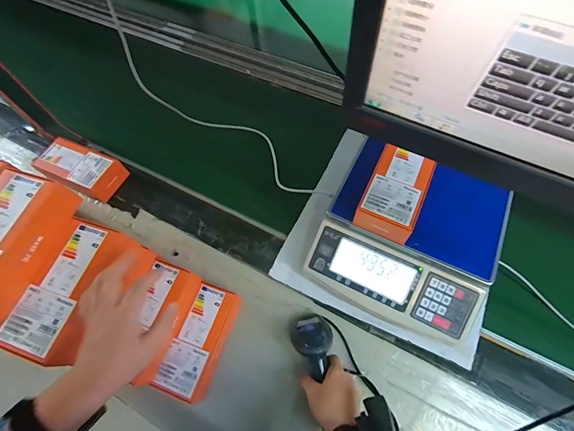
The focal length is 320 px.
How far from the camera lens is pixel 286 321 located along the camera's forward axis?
0.609 metres

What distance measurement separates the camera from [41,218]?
1.426 ft

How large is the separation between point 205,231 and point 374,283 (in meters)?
0.373

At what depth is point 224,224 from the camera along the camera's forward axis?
0.726 meters

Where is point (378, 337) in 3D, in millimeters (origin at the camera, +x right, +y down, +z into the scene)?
(171, 223, 585)

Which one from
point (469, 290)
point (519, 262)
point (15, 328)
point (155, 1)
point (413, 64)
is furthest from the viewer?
point (155, 1)

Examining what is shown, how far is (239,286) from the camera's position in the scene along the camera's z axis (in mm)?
647

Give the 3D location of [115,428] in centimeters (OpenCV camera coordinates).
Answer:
(-33.2, 41.2, 65.3)

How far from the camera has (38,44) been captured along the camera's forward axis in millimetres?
1208

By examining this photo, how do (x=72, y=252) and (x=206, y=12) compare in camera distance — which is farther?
(x=206, y=12)

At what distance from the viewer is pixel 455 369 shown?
555 mm

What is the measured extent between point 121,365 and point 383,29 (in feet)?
1.322

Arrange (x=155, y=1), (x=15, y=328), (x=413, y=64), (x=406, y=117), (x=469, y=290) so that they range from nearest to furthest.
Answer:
(x=413, y=64), (x=406, y=117), (x=15, y=328), (x=469, y=290), (x=155, y=1)

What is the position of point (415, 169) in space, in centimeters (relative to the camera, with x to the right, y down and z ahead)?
(21.9, -7.8, 52.0)

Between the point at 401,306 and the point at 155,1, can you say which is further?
the point at 155,1

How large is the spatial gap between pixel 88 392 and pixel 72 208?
26.0 cm

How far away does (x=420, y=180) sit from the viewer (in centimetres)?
50.9

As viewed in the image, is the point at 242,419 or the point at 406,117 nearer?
the point at 406,117

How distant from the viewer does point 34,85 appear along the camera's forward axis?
50.67 inches

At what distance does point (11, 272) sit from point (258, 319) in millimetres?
376

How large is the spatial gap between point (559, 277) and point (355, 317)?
0.354m

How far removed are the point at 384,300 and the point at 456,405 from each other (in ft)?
0.660

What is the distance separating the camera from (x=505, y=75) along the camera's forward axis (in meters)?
0.155
